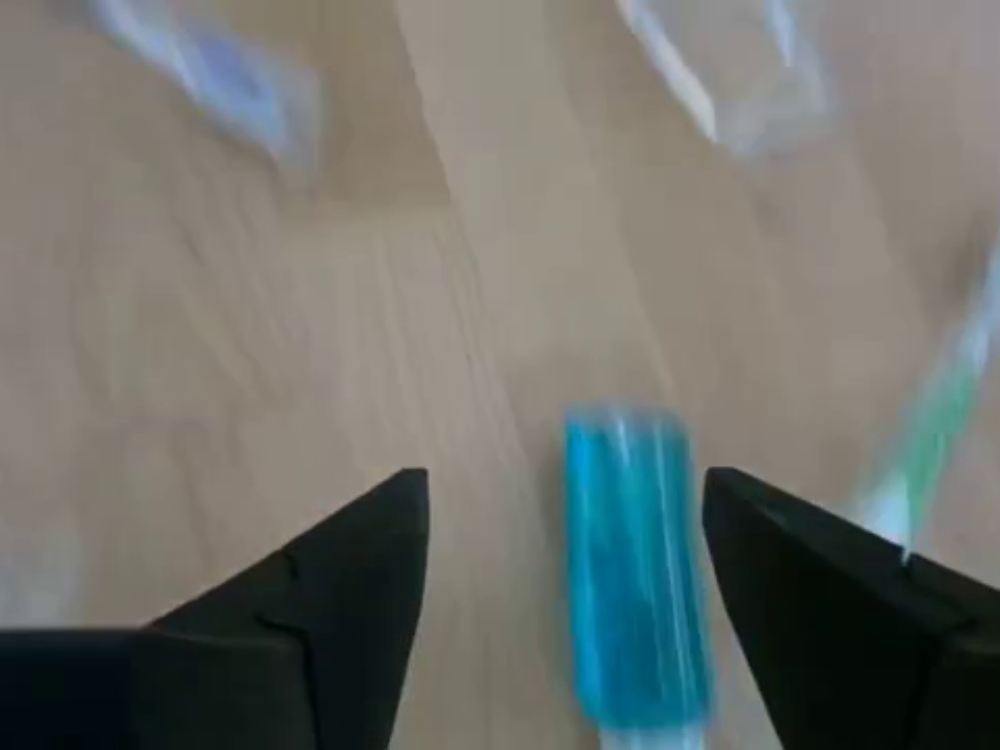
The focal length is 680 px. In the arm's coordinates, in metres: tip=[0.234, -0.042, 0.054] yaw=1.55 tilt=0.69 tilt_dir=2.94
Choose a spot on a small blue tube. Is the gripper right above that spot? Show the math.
Small blue tube: pixel (634, 563)
Going straight down, the gripper lands at: (507, 529)
Error right in the image ≈ 0.027 m
Error up in the image ≈ -0.008 m
Image right, in the arm's axes = (cos(yaw), sin(yaw)) = (cos(1.55), sin(1.55)) = (0.021, 1.000)
Image up, in the arm's axes = (-sin(yaw), cos(yaw)) = (-1.000, 0.021)
Move = error right × image right + error up × image up = 0.027 × (0.021, 1.000) + (-0.008) × (-1.000, 0.021) = (0.009, 0.027) m
Target = tip + move = (0.234, -0.042) + (0.009, 0.027) = (0.243, -0.015) m
Length of the move = √(0.009² + 0.027²) = 0.028 m
Lined up (within 0.02 m)? 0.028 ≥ 0.02, so no
